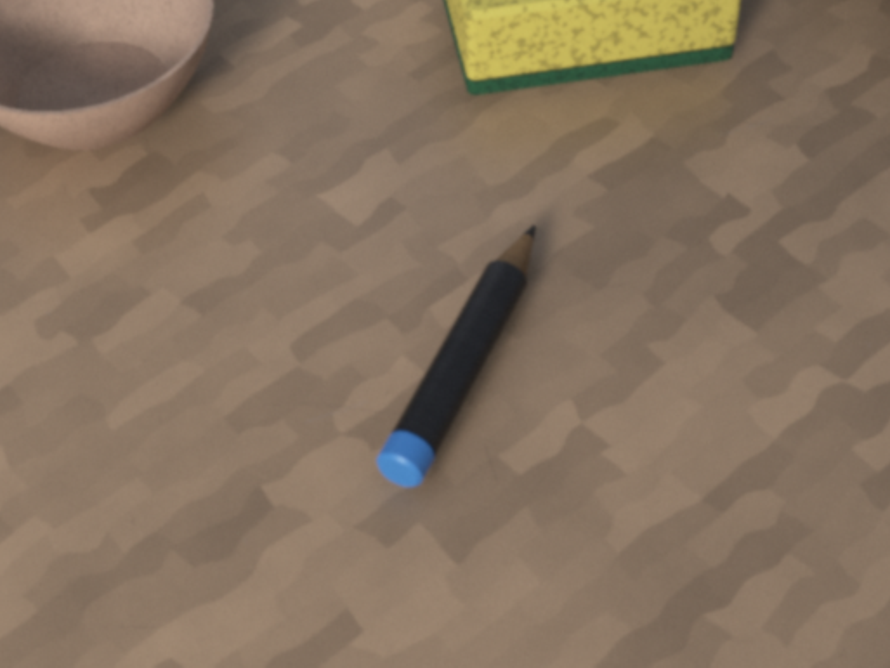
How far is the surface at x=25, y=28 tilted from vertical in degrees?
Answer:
35
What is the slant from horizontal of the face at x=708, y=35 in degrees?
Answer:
90
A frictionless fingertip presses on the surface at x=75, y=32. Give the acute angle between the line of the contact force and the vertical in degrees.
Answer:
51
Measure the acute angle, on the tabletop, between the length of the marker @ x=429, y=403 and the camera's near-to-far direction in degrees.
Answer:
26
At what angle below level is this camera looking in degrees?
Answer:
51
